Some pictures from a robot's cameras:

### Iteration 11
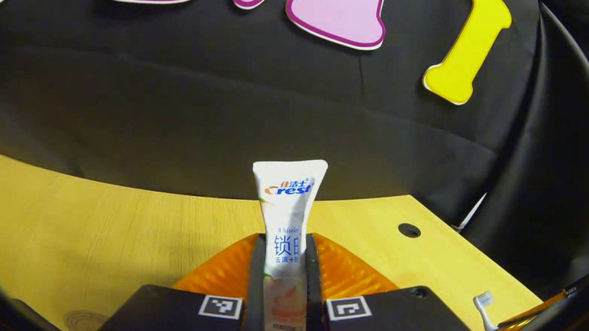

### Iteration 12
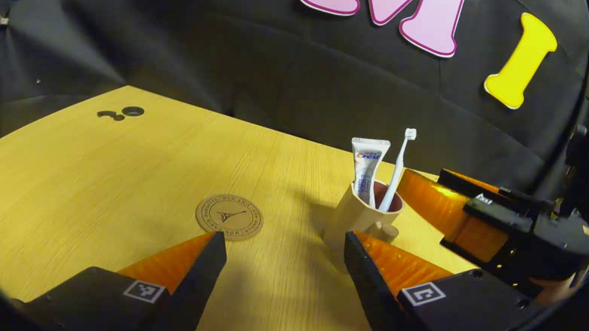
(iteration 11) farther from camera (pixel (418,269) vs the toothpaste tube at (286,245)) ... pixel (418,269)
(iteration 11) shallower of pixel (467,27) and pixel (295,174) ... pixel (295,174)
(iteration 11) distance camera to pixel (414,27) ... 0.265 metres
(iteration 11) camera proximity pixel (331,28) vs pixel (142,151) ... pixel (331,28)
